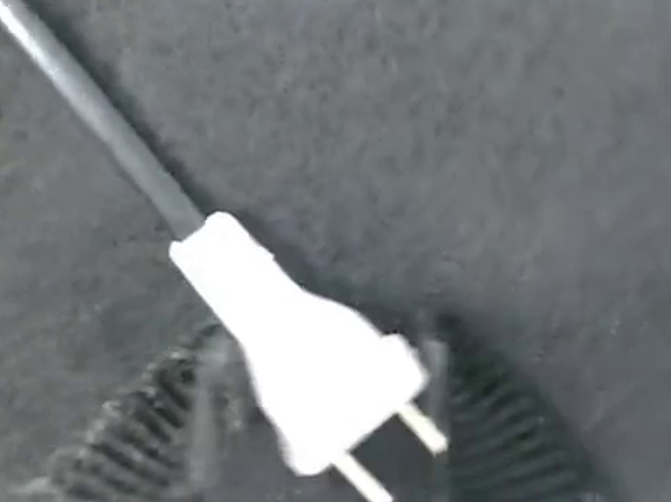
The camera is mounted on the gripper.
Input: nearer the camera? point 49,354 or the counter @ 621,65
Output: The counter @ 621,65 is the nearer one.
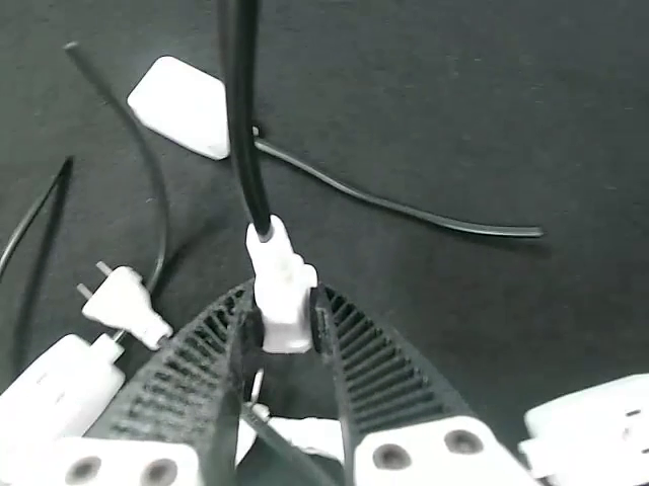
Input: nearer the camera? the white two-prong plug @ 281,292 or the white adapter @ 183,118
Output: The white two-prong plug is the nearer one.
